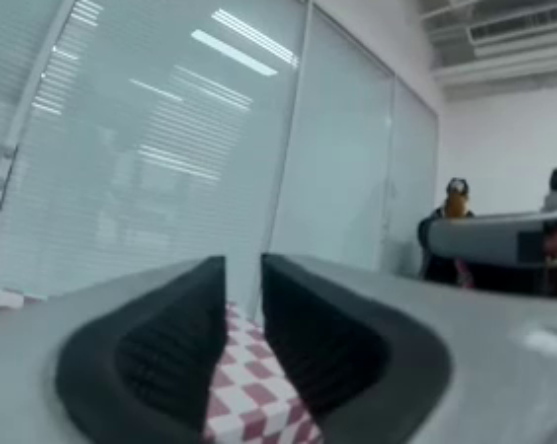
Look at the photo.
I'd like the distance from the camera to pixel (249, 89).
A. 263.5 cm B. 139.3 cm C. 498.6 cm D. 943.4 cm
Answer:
B
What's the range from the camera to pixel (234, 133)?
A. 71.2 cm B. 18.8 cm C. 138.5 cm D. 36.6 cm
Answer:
C
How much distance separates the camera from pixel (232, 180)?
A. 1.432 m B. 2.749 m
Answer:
A
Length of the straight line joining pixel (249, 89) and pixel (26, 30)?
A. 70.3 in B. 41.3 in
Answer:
B
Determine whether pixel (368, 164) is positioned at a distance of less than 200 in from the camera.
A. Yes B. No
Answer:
A
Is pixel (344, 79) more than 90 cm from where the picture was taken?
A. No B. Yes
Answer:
B
